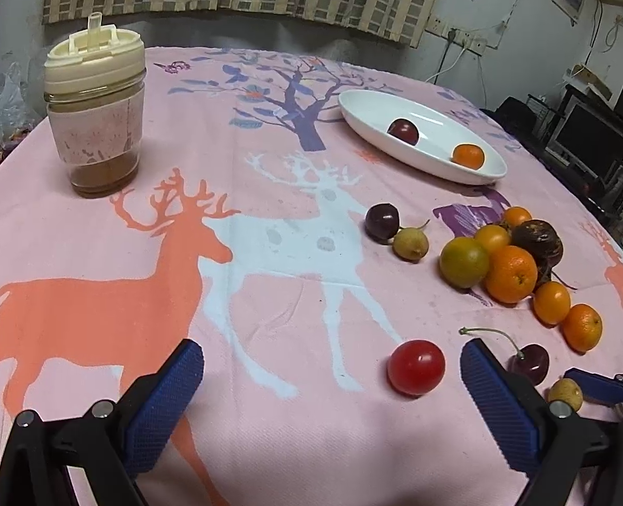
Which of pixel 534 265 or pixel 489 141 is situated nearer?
pixel 534 265

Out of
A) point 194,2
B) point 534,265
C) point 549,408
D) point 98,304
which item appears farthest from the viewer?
point 194,2

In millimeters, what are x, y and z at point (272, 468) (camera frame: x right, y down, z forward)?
(-18, 92, 113)

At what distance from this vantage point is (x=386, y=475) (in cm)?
11.6

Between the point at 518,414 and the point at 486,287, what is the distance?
0.182m

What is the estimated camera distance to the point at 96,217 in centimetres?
19.2

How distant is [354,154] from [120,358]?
289 mm

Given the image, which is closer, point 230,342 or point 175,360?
point 175,360

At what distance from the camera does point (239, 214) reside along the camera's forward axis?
22.2cm

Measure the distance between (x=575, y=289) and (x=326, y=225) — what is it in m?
0.285

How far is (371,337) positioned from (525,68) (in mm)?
1756

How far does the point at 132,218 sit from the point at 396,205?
0.220m

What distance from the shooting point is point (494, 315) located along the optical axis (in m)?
0.203

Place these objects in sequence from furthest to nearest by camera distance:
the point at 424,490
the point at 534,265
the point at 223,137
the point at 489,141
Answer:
the point at 489,141
the point at 223,137
the point at 534,265
the point at 424,490

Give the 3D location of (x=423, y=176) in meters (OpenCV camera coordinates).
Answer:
(0.127, -0.088, 0.340)

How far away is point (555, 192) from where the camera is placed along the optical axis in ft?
1.474

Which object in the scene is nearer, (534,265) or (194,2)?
(534,265)

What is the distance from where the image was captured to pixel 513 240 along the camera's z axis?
0.745 feet

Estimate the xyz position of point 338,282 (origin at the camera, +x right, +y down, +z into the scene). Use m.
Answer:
(0.017, 0.019, 0.199)

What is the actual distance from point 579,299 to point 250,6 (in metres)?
1.144

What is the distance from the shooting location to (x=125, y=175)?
0.726 feet

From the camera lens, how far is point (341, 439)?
12.8 cm

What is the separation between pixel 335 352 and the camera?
0.163 metres
